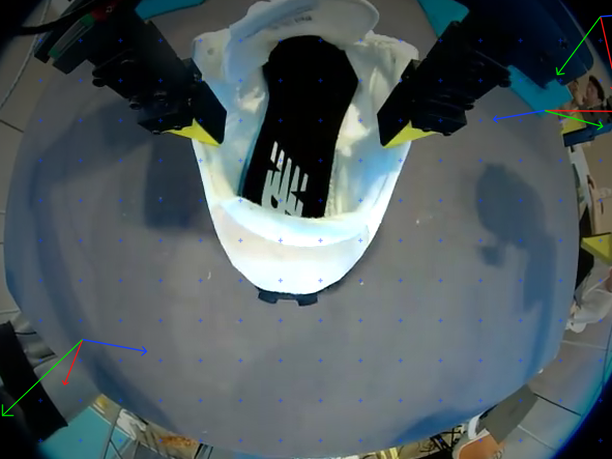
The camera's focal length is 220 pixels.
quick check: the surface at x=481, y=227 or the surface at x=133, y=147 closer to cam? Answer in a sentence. The surface at x=481, y=227 and the surface at x=133, y=147 differ in depth, and the closer of them is the surface at x=133, y=147.
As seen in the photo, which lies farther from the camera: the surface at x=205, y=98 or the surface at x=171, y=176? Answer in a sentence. Comparing the surface at x=205, y=98 with the surface at x=171, y=176, the object at greater depth is the surface at x=171, y=176.
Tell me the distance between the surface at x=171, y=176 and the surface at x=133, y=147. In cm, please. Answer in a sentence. The straight-line distance between the surface at x=171, y=176 and the surface at x=133, y=147 is 7.1 cm.
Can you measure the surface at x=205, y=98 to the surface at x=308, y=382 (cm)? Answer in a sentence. A straight line from the surface at x=205, y=98 to the surface at x=308, y=382 would be 22.7 cm long.
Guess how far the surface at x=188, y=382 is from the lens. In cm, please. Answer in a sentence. The photo places the surface at x=188, y=382 at a depth of 16.0 cm.
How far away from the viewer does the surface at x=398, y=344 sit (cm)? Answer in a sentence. Along the camera's viewing axis, the surface at x=398, y=344 is 17.9 cm out.
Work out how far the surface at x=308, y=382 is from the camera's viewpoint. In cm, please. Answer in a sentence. The z-distance from the camera to the surface at x=308, y=382 is 17.1 cm.
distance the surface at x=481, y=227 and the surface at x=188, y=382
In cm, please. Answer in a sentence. The segment joining the surface at x=481, y=227 and the surface at x=188, y=382 has a length of 36.0 cm.
